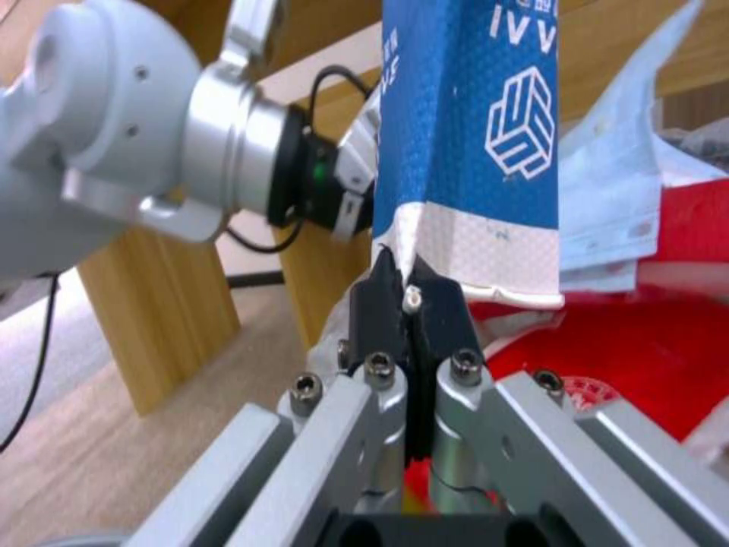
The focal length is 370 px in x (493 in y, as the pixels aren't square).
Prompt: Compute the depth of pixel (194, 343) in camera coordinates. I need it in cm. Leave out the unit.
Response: 114.7

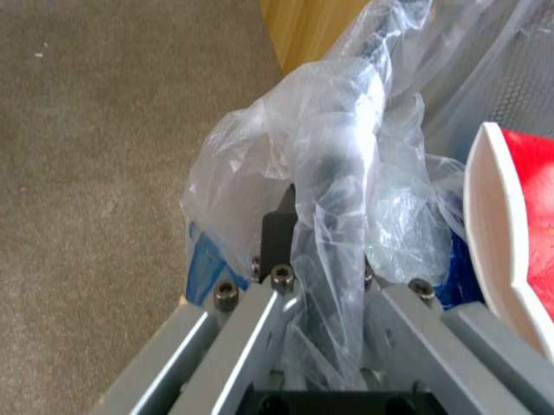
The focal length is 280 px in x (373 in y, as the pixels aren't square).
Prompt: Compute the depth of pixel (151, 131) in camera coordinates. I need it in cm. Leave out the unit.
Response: 54.5

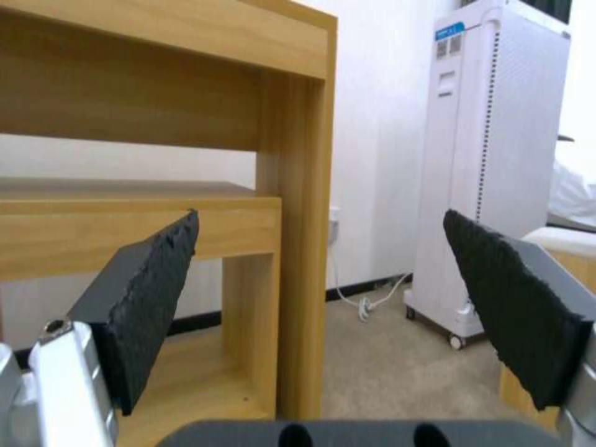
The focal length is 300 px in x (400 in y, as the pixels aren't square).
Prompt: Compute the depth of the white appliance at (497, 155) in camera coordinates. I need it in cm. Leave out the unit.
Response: 111.9

